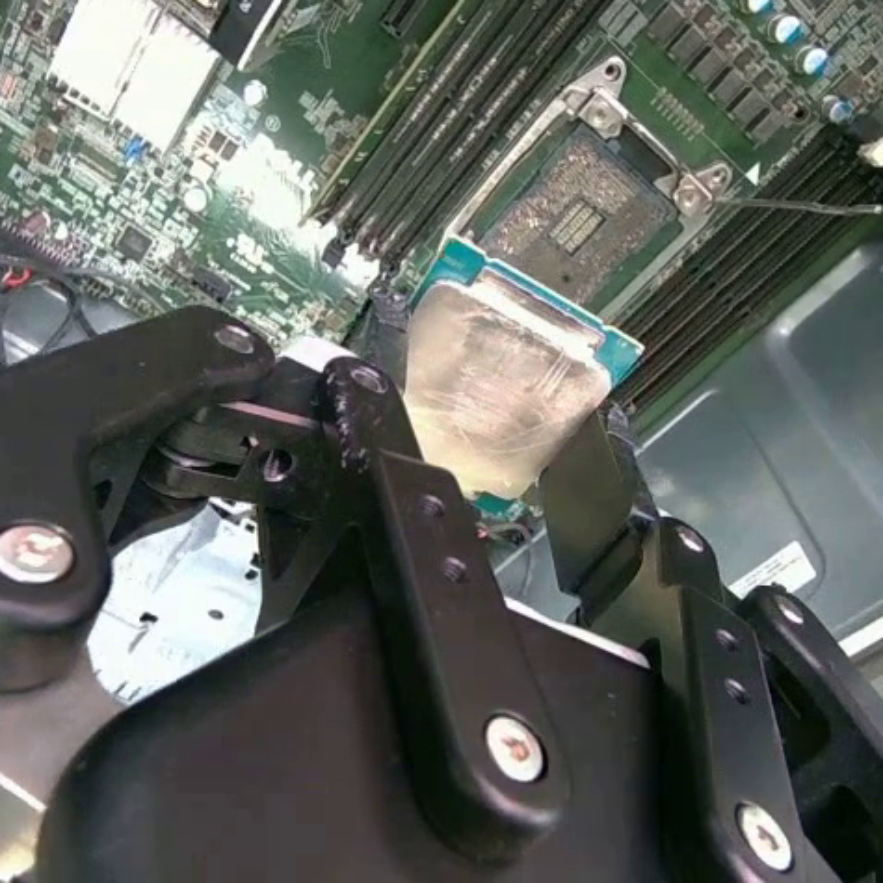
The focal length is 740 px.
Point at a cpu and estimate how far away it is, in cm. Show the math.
Position in the image: (504, 363)
Edges: (408, 330), (573, 430)
Size in the image = √((573 - 408)² + (430 - 330)²) = 193 px
Physical size ≈ 4.0 cm
Depth = focal length × physical size / size in the image = 740 × 4.0 / 193 = 15.3 cm
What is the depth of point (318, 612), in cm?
7.6
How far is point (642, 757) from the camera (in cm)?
7.8
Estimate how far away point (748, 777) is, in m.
0.073
